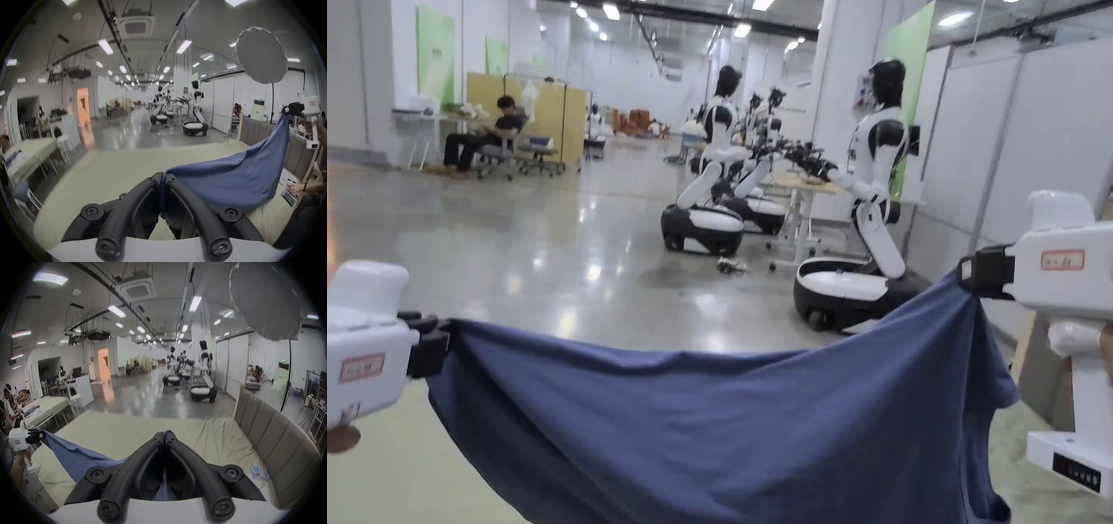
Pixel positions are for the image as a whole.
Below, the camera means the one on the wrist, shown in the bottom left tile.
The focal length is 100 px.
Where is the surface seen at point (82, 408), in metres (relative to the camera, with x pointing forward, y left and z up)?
(2.147, 2.354, -0.420)

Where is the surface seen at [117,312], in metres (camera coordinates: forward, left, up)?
(3.040, 2.078, 3.614)

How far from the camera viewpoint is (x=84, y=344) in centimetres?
539.9

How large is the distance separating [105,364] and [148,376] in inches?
166.50

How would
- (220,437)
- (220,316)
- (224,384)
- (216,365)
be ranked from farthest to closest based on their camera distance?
(220,316) → (216,365) → (224,384) → (220,437)

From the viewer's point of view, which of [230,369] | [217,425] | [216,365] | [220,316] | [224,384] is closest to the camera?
[217,425]

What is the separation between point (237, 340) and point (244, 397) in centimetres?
230.9

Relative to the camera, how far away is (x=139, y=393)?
331.9 centimetres

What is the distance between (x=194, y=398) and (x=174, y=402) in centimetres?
53.9

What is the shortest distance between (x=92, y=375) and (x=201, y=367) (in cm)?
801.4

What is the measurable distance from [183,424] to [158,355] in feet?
24.223

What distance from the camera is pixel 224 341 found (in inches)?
105.56

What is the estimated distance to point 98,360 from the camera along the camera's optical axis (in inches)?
258.06

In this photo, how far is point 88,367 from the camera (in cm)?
595.7

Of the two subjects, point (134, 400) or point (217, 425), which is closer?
point (217, 425)

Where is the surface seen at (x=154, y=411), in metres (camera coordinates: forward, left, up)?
(2.152, 0.189, -0.410)

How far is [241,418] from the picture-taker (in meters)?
0.743

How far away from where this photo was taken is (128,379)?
5.909 meters

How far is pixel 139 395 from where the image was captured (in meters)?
3.167

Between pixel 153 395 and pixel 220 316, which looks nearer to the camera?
pixel 153 395

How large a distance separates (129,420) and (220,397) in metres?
2.765

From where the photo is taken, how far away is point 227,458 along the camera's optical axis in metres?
0.477

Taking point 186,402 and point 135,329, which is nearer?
point 186,402
